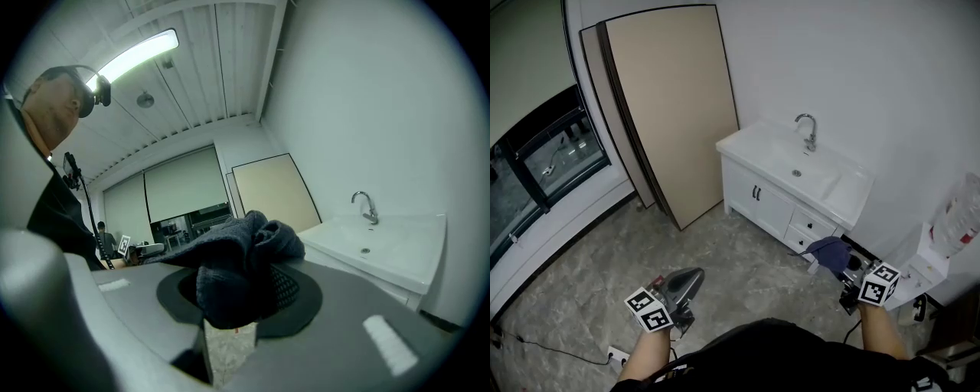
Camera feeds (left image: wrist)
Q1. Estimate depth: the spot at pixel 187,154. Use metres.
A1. 2.328 metres from the camera.

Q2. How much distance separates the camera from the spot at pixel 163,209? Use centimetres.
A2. Roughly 216.4 centimetres from the viewpoint.

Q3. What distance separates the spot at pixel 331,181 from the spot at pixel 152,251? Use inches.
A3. Roughly 56.7 inches in a straight line.

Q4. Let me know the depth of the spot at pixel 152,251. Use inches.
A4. 10.5 inches.

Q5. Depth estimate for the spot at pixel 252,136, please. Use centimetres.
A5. I'd say 215.1 centimetres.

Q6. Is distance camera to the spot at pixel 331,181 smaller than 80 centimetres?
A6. nope

